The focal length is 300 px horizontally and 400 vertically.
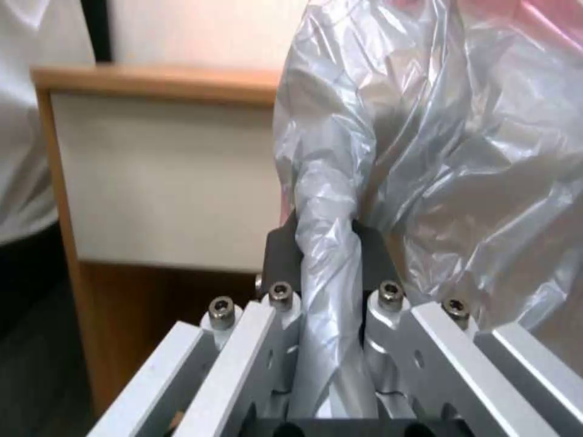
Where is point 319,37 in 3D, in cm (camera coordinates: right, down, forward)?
(1.3, -6.2, 13.6)

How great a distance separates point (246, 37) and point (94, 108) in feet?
1.167

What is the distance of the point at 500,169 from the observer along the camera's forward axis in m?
0.141

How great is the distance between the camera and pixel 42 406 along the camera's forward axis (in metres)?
0.445

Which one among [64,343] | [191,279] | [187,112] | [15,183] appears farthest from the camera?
[191,279]

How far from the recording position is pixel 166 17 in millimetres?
575

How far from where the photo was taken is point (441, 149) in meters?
0.143

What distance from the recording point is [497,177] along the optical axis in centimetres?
14.3

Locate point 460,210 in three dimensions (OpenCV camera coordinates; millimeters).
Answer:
(86, -3, 152)

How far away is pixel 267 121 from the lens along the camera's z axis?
1.004 feet

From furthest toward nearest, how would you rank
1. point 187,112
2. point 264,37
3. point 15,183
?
point 264,37, point 15,183, point 187,112

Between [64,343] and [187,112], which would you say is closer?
[187,112]

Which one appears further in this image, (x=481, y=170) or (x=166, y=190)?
(x=166, y=190)

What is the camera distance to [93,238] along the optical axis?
0.343m

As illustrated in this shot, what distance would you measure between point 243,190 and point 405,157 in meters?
0.217

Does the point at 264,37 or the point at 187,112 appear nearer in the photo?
the point at 187,112

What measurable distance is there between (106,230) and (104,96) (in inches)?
4.47

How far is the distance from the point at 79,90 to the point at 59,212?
11.3 centimetres

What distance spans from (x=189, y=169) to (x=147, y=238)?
0.271 ft

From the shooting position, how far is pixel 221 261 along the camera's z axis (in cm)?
35.3

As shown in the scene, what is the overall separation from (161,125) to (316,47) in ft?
0.741

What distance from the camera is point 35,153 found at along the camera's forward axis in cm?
37.0

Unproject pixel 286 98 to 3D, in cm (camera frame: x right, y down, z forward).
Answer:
(-0.3, -4.2, 13.9)
